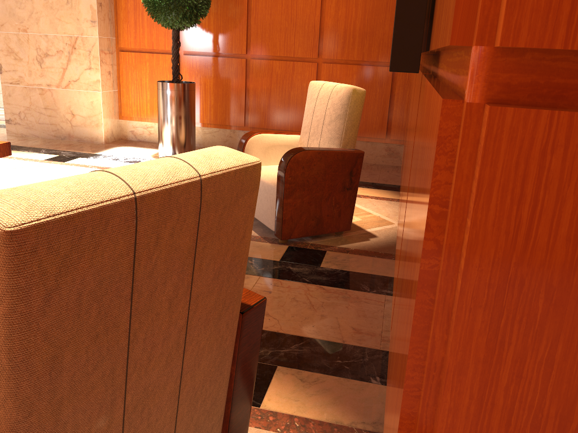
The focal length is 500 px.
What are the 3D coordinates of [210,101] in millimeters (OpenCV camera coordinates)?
(-904, -1095, 5741)

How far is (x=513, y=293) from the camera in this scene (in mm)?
473

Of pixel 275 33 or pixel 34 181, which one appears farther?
pixel 275 33

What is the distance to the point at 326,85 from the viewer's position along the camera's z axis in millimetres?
3357

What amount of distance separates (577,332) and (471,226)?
14cm

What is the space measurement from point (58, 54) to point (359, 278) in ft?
15.4

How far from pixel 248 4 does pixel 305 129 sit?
2520 millimetres

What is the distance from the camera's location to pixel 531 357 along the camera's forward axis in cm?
49

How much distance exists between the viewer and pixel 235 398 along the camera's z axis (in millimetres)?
1248

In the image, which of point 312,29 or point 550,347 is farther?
point 312,29

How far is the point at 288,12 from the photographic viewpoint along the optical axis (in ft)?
17.4

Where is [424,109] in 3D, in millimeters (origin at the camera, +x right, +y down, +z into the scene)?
(233, -150, 858)

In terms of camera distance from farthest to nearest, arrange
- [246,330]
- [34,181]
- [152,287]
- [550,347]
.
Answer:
[34,181] → [246,330] → [152,287] → [550,347]

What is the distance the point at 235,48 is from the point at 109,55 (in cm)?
149

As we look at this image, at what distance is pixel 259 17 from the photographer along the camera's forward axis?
5373 millimetres

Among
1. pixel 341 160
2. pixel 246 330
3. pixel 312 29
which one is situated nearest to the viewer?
pixel 246 330

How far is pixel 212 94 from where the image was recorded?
18.7 feet

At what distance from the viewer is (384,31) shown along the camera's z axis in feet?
16.8

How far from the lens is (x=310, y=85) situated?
3.53m

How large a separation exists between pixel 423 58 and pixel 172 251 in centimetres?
153

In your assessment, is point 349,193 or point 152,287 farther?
point 349,193

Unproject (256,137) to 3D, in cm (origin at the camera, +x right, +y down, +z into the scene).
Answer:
(-23, -41, 347)

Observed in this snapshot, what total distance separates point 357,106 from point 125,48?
3.74 metres
